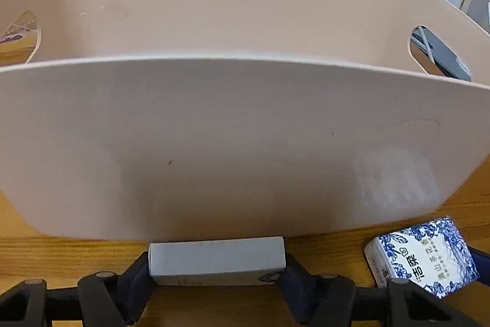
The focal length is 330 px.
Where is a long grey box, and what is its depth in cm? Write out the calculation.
Position in the image: (217, 260)
Edges: (148, 267), (285, 260)
Size in pixels = √((285 − 148)² + (267 − 260)²) = 137 px
Physical size ≈ 5.6 cm
Depth = focal length × physical size ÷ size in pixels = 330 × 5.6 ÷ 137 = 13.5 cm
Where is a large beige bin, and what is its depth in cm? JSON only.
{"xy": [173, 140], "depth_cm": 10.0}
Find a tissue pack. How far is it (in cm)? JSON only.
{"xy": [423, 255], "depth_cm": 15.2}
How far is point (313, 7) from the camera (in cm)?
25.1
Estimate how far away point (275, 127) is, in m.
0.097
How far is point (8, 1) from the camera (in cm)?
14.6
